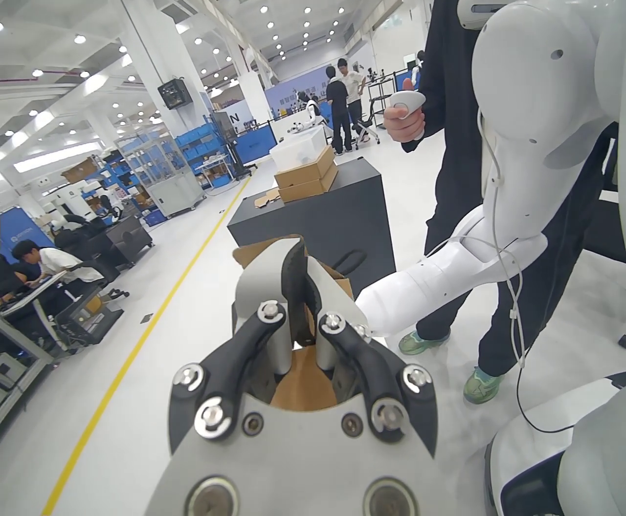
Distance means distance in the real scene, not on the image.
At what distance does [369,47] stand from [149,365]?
8199 mm

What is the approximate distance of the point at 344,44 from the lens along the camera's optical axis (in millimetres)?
6156

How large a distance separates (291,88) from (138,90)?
3889mm

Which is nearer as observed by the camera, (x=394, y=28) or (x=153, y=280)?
(x=153, y=280)

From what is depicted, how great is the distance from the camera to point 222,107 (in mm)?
6446

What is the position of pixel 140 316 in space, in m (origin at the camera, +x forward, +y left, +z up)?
(2.425, 1.762, -0.593)

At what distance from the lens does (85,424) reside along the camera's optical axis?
1512mm

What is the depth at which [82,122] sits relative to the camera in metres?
5.518

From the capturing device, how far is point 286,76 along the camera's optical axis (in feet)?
20.917

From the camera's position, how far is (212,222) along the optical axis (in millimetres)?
4084

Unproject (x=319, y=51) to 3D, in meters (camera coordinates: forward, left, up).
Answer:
(6.190, -0.370, 5.813)

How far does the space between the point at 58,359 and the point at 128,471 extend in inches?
76.05

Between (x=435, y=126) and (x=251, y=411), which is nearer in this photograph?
(x=251, y=411)

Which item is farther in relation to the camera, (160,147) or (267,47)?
(267,47)

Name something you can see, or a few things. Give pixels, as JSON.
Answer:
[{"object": "carton panel", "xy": [303, 390]}]

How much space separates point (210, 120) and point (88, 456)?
19.317 ft

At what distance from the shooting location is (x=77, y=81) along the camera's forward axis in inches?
179.90

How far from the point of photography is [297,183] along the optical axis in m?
1.007
